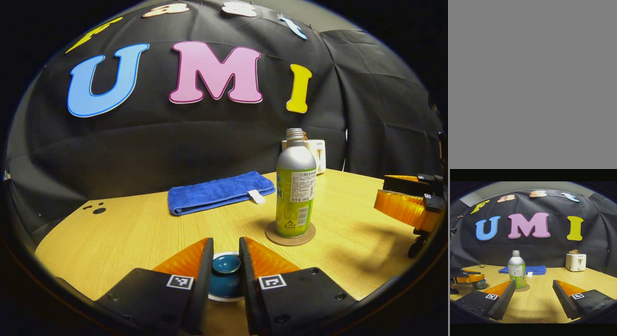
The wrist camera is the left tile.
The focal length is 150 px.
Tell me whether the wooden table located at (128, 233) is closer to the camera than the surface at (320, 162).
yes
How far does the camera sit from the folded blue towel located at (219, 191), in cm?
44.7
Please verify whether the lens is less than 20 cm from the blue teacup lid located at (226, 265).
yes
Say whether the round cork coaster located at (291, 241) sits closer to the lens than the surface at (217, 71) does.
yes
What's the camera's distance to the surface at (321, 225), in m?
0.216
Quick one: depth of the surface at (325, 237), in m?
0.181
